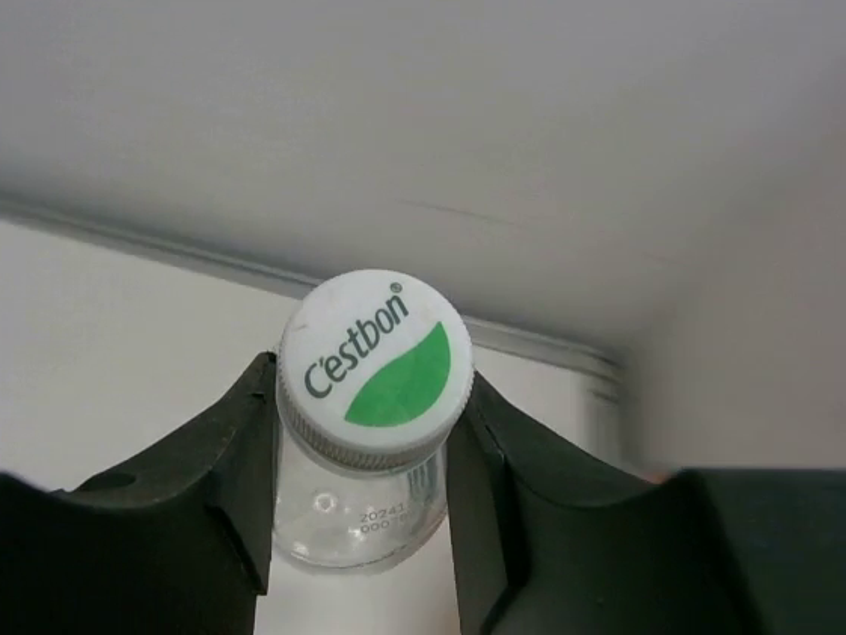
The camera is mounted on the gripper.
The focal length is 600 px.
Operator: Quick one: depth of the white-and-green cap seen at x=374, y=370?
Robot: Estimated at 10.2 cm.
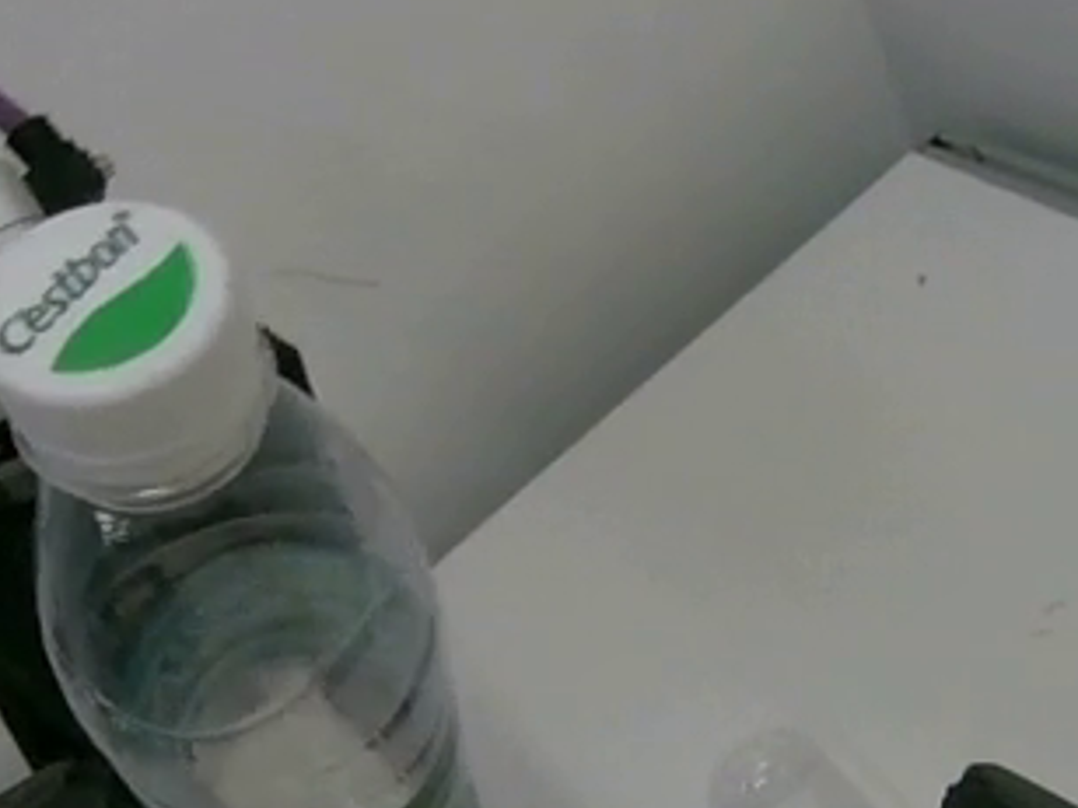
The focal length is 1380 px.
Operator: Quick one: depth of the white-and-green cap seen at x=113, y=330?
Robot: Estimated at 16.3 cm.
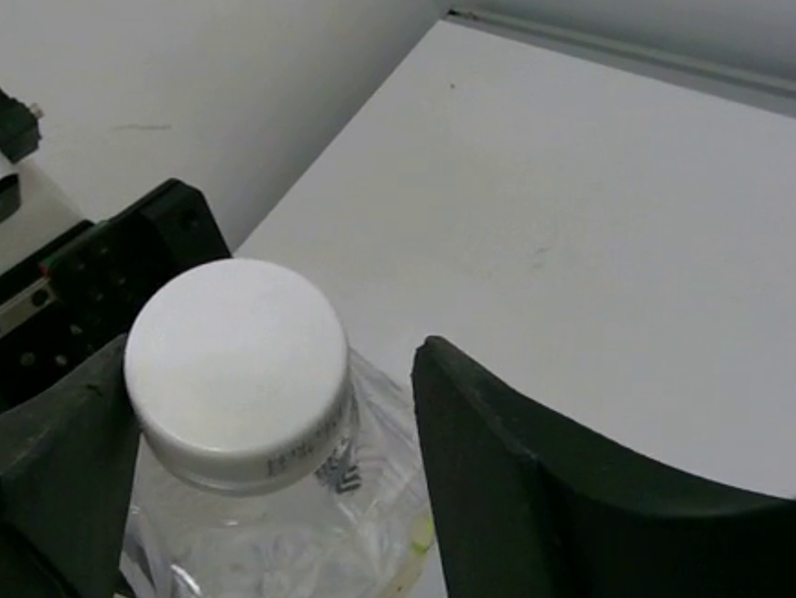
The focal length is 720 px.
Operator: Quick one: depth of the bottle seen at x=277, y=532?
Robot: Estimated at 16.1 cm.
